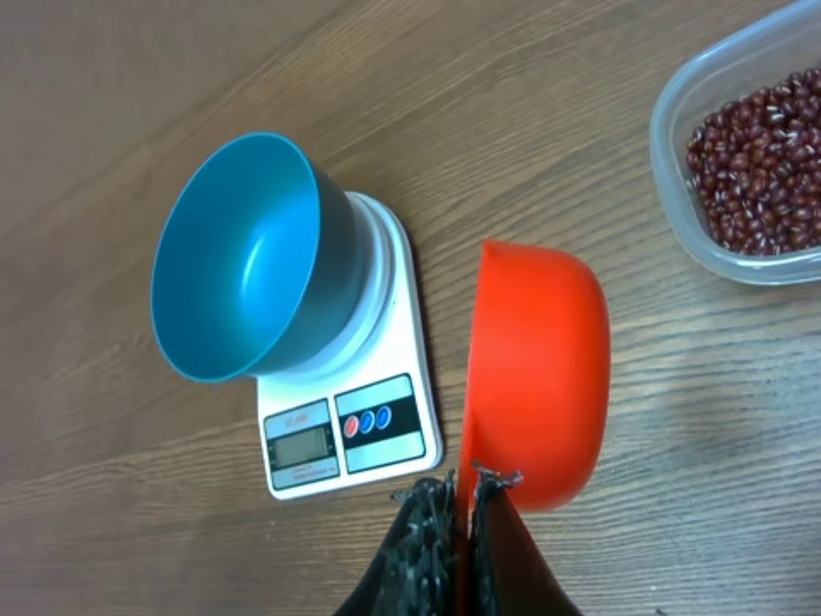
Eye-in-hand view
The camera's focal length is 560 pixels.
Operator: Give an estimate of the distance between the white scale seen at (346, 409) and the round deep blue plastic bowl seen at (259, 259).
Robot: ~0.141 m
Operator: Teleop here, how wide is the round deep blue plastic bowl so I can set the jaws?
Robot: ~0.162 m
Operator: What depth does the camera see the white scale at?
Robot: ~0.384 m
